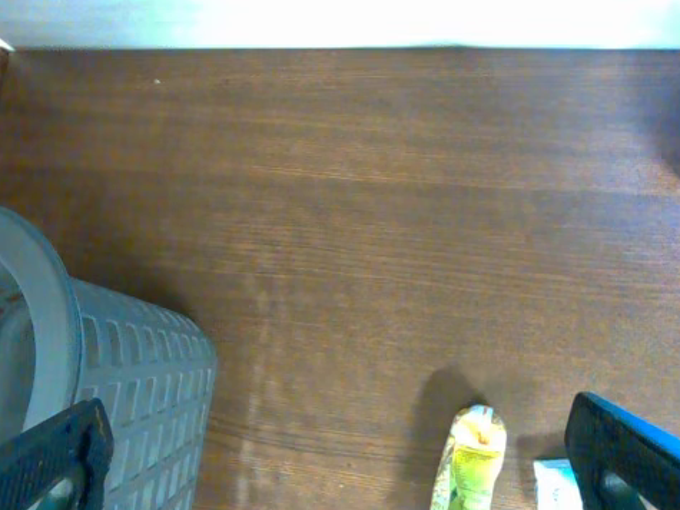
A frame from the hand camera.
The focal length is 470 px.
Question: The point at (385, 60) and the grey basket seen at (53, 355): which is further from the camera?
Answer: point at (385, 60)

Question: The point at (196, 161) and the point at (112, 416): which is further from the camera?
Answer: point at (196, 161)

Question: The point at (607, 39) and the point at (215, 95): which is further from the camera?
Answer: point at (215, 95)

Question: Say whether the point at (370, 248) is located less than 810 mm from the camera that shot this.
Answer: Yes

